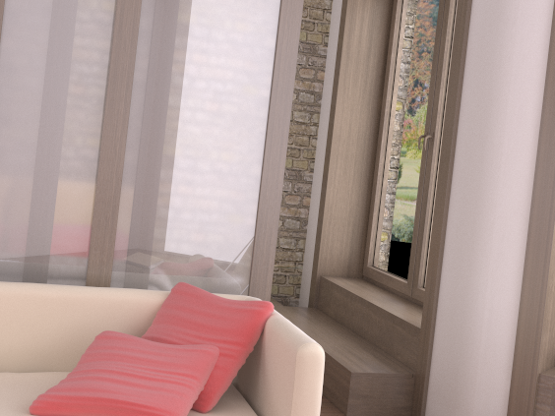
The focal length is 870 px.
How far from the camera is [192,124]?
12.3 feet

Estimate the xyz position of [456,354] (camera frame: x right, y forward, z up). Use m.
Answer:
(0.90, 4.43, -0.74)

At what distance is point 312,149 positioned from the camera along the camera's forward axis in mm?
6866

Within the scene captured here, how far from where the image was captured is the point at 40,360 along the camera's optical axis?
11.2ft

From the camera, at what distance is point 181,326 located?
3.34 metres

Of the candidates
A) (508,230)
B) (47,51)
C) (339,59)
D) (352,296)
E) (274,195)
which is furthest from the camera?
(339,59)

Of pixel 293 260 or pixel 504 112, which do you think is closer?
pixel 504 112

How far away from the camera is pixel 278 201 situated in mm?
3869

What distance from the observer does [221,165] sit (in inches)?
150

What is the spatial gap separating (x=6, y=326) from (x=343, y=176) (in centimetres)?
354

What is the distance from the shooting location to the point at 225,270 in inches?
151

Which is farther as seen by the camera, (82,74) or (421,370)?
(421,370)

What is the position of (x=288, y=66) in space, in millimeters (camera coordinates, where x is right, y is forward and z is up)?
(50, 3824, 625)

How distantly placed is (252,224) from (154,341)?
2.52 feet

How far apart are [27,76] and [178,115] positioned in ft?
2.08

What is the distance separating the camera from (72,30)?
11.9ft

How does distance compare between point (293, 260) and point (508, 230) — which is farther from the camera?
point (293, 260)

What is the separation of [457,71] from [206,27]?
155 centimetres

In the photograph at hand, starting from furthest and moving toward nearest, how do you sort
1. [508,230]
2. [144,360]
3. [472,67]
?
[472,67], [508,230], [144,360]

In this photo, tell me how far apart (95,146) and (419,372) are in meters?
2.19

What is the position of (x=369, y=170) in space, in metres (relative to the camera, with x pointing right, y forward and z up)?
(0.69, 6.55, 0.28)

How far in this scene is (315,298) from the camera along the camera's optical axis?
6.52 meters

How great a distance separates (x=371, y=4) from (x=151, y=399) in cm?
431
